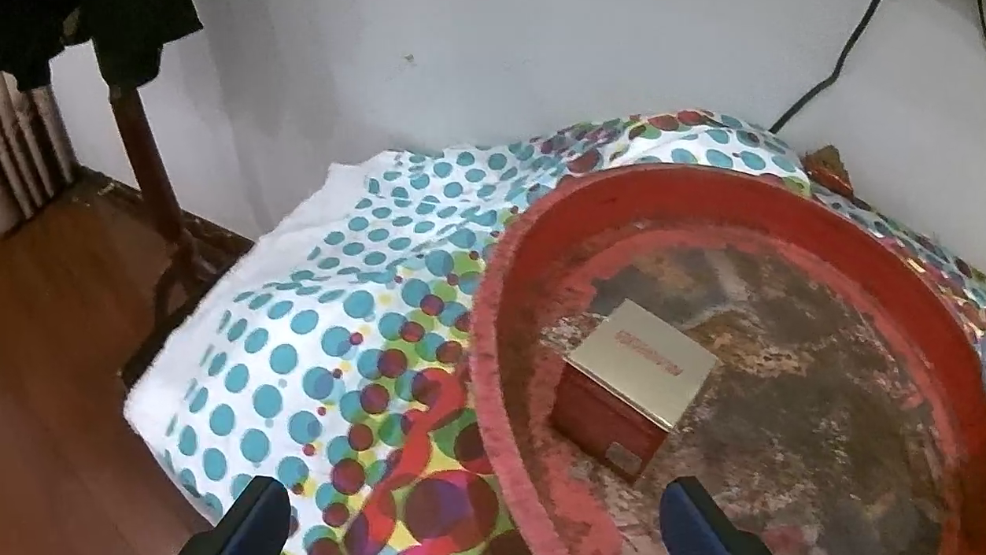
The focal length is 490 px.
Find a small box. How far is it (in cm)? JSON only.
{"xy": [627, 385], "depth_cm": 15.6}
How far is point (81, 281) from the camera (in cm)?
117.9
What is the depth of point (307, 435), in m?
0.336
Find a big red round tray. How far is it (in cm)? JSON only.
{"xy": [841, 428], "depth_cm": 19.4}
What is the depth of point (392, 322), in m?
0.369
